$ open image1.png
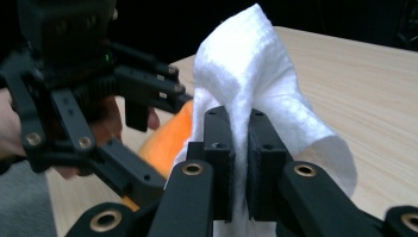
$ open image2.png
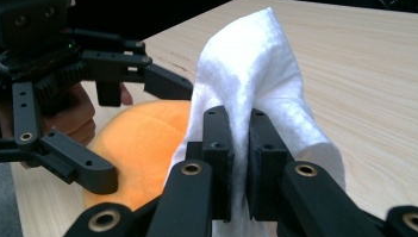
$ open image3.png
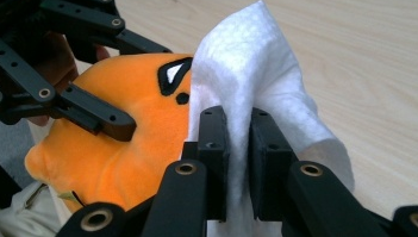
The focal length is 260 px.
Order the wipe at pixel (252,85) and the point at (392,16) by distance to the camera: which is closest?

the wipe at pixel (252,85)

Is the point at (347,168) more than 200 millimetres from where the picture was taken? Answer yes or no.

no

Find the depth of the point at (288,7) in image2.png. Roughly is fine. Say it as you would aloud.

five hundred forty-nine millimetres

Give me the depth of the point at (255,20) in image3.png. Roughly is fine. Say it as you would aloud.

one hundred two millimetres

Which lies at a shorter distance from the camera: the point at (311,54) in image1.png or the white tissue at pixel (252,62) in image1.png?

the white tissue at pixel (252,62) in image1.png

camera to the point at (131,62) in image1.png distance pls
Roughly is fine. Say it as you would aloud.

one hundred eighty-six millimetres

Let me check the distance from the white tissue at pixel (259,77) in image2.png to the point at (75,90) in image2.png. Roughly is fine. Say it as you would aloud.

one hundred seventy-two millimetres

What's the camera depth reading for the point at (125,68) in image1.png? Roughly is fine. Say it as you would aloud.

one hundred seventy-nine millimetres

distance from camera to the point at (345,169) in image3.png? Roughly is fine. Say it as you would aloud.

one hundred five millimetres

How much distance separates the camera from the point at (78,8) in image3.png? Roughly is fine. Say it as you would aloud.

one hundred fifty-four millimetres

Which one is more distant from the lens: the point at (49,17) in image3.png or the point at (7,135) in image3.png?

the point at (7,135) in image3.png

